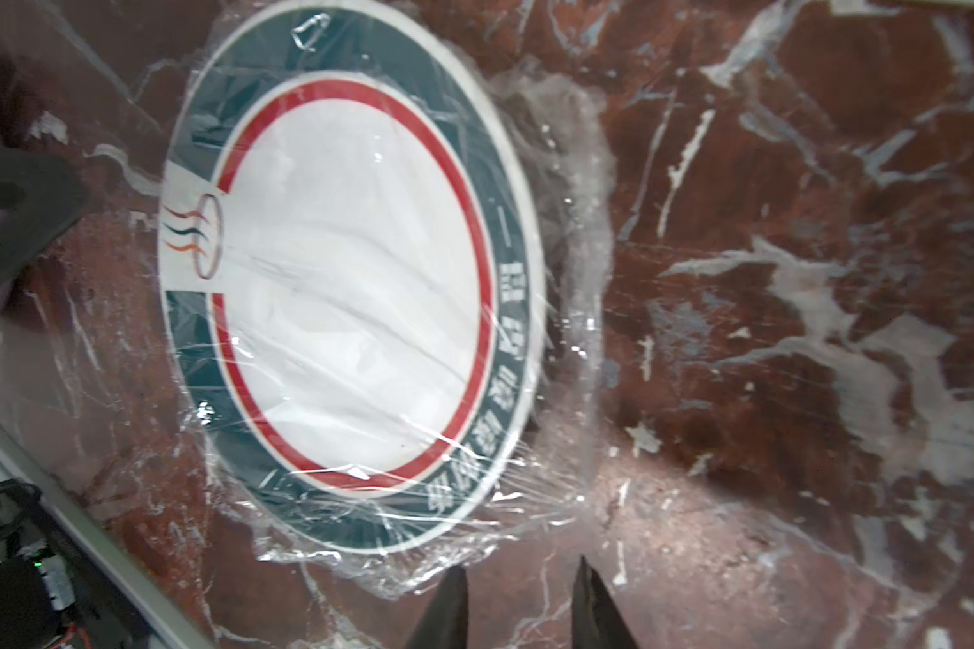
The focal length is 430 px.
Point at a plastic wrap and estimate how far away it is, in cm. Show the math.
Pixel: (388, 236)
Edge pixels: (356, 580), (404, 12)
Span in pixels = √((404 − 356)² + (580 − 12)²) = 570 px
Physical span ≈ 21.0 cm
Distance from the camera = focal length × physical span ÷ span in pixels = 430 × 21.0 ÷ 570 = 15.8 cm
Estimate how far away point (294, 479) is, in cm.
19.3
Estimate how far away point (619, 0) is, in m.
0.118
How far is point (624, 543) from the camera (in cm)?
13.8
